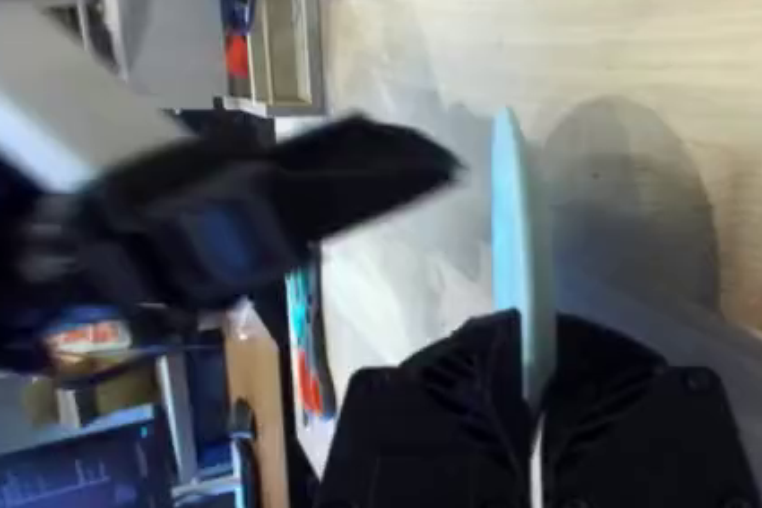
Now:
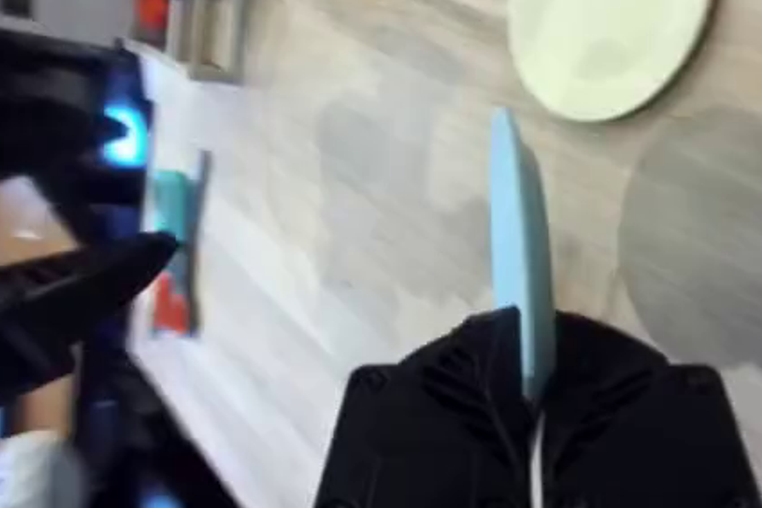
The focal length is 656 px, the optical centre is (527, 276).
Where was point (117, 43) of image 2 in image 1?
[217, 103]
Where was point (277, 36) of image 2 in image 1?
[345, 39]
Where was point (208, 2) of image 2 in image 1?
[278, 25]
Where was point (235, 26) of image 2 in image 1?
[309, 47]
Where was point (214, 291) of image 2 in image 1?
[339, 362]
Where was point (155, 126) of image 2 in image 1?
hidden
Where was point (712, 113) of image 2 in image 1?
out of view
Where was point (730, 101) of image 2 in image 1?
out of view
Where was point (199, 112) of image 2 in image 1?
hidden
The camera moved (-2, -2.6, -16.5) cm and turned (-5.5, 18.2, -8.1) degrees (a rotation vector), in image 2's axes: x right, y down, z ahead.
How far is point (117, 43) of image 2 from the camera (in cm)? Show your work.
Match in image 1: (217, 103)
Lens distortion: small
With the camera's turn undone = (217, 103) rotated by (5.5, -18.2, 8.1) degrees = (-71, -91)
Shift in x = -71 - 117 = -188 px
Pixels from centre = -71 - 527 = -598 px
Depth = (focal length * move right - pixels from centre * move ahead) / shift = (656 * (-2) - (-598) * (-16.5)) / (-188) = (-1312 - 9867) / (-188) = -11179 / (-188) = 59.5 cm
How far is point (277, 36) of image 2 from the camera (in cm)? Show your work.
Match in image 1: (345, 39)
Lens distortion: small
With the camera's turn undone = (345, 39) rotated by (5.5, -18.2, 8.1) degrees = (125, -123)
Shift in y = -123 - 36 = -159 px
Pixels from centre = -123 - 276 = -399 px
Depth = (focal length * move down - pixels from centre * move ahead) / shift = (656 * (-2.6) - (-399) * (-16.5)) / (-159) = (-1705.6 - 6583.5) / (-159) = -8289.1 / (-159) = 52.1 cm
